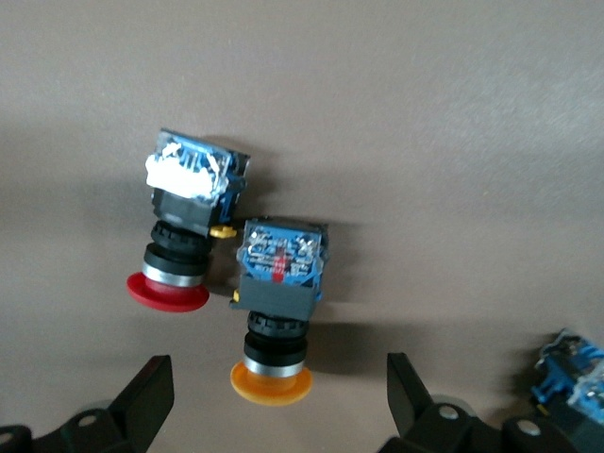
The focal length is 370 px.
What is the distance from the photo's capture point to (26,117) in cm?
19.4

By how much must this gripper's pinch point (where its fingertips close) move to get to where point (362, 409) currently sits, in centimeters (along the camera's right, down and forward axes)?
(4.1, 3.3, 2.2)

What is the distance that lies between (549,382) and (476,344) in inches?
1.20

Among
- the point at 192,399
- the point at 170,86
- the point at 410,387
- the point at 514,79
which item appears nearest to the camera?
the point at 410,387

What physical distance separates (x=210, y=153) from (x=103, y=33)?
0.094 meters

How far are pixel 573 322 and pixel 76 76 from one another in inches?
10.40

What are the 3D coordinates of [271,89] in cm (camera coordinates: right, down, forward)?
(-1.5, -6.4, 16.7)

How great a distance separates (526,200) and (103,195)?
0.675ft

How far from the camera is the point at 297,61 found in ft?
0.535

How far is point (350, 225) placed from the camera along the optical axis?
17.1 centimetres

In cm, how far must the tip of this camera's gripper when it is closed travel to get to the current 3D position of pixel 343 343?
3.5

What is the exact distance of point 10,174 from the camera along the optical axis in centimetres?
20.2

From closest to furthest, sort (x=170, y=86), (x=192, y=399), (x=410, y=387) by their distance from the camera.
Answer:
(x=410, y=387)
(x=170, y=86)
(x=192, y=399)

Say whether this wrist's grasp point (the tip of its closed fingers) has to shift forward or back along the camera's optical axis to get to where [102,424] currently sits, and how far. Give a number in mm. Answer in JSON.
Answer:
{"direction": "back", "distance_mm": 62}

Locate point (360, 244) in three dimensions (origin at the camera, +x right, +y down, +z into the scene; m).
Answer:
(0.026, 0.008, 0.172)

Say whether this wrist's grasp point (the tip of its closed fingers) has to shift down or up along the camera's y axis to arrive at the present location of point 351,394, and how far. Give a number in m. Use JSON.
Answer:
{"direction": "down", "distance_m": 0.025}

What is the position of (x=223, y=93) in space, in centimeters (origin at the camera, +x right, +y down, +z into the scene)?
(-3.8, -6.3, 17.2)

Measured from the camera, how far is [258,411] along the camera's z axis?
198 mm

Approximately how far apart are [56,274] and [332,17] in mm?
202

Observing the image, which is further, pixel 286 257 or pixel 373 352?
pixel 373 352

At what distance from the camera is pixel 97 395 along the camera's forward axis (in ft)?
0.716

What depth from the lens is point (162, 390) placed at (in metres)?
0.138

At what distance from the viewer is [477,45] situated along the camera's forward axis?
14.9 centimetres

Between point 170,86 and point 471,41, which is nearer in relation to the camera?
point 471,41

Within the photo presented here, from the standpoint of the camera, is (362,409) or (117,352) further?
(117,352)

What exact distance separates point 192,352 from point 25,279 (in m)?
0.111

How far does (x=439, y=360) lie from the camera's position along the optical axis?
0.174 metres
